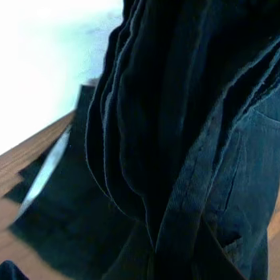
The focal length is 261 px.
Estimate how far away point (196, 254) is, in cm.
6.4
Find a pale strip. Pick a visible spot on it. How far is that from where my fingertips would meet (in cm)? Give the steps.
Where the fingertips would meet: pixel (169, 230), depth ≈ 9.5 cm
Pale strip: pixel (48, 168), depth ≈ 39.7 cm
Forward = object depth − fingertip depth = 39.7 − 9.5 = 30.2 cm
Right of the fingertips ≈ -18.6 cm
Down from the fingertips ≈ 1.7 cm
Distance = √(forward² + right² + down²) = √(30.2² + (-18.6)² + 1.7²) = 35.5 cm
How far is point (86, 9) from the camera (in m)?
0.31
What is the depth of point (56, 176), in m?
0.39
